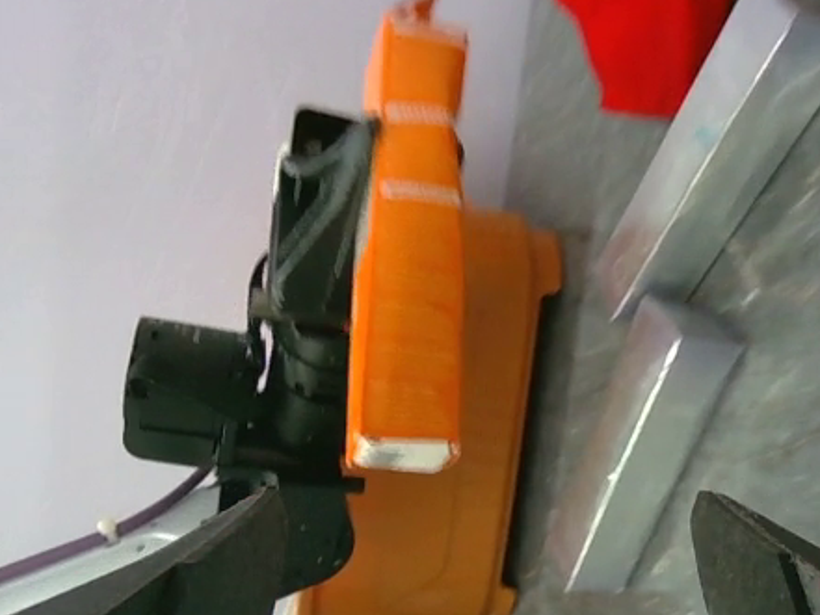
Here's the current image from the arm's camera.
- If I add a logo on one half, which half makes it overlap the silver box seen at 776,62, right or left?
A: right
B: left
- A: right
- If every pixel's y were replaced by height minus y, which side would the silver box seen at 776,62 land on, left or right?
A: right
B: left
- A: right
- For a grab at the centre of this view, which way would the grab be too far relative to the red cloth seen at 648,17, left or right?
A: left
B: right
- A: left
